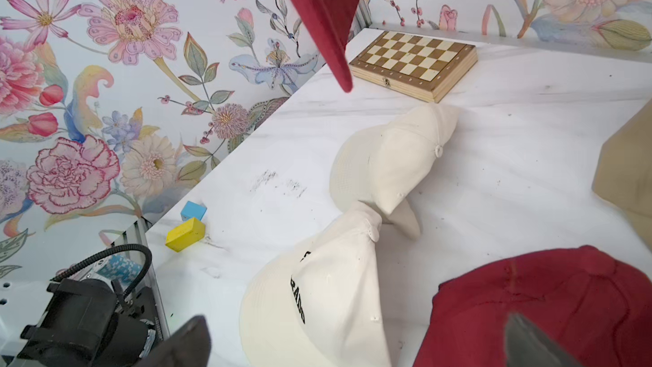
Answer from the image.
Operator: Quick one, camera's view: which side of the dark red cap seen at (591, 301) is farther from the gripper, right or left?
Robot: right
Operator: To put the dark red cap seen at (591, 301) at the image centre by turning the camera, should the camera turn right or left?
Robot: right
